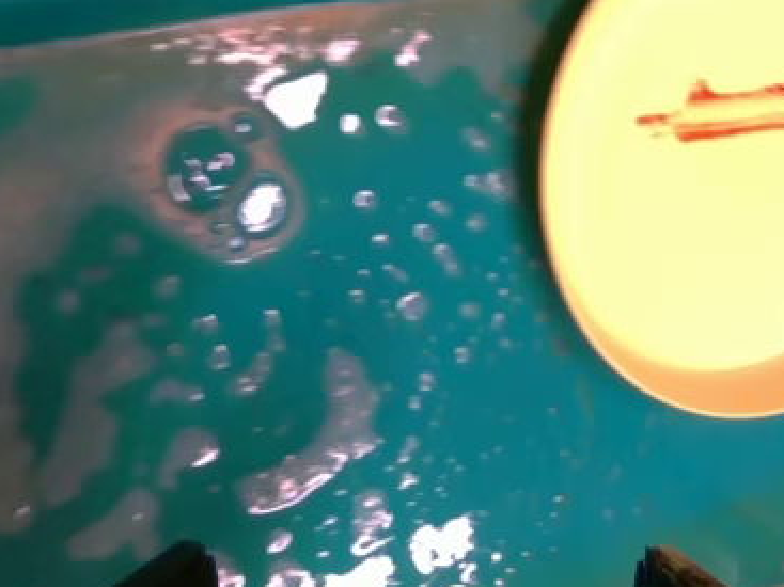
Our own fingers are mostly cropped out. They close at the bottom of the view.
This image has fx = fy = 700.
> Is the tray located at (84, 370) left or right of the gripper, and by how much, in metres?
0.103 m left
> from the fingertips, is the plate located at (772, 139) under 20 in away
yes
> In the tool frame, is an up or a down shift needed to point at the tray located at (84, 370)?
down
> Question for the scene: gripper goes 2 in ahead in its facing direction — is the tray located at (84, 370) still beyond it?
yes
